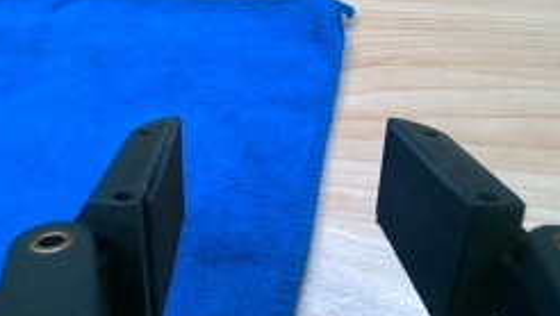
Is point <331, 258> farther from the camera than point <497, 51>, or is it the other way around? point <497, 51>
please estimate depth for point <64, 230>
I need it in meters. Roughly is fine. roughly 0.07 m
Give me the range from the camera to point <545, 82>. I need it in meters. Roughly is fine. roughly 0.20 m
